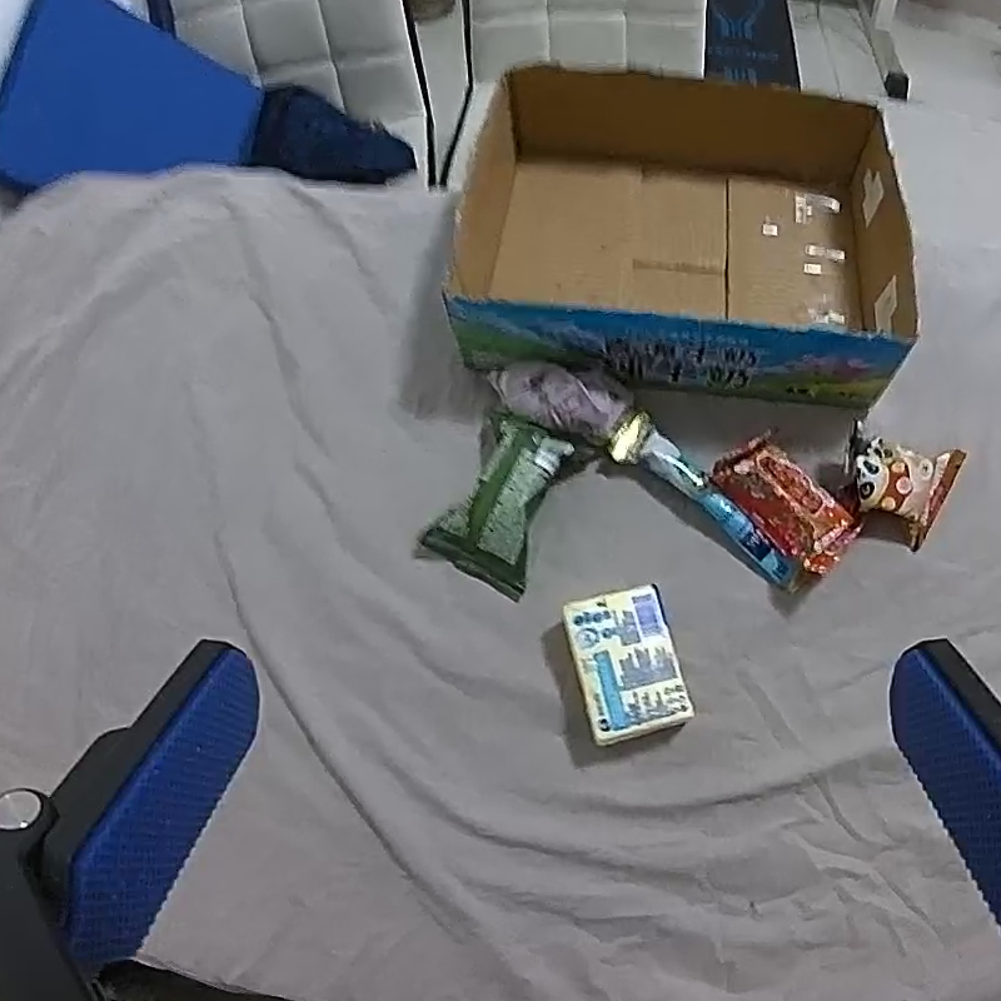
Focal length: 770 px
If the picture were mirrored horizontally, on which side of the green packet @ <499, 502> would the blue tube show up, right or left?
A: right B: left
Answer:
B
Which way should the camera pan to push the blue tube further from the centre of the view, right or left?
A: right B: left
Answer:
B
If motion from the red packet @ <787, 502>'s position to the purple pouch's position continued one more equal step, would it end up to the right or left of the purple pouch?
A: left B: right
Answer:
A
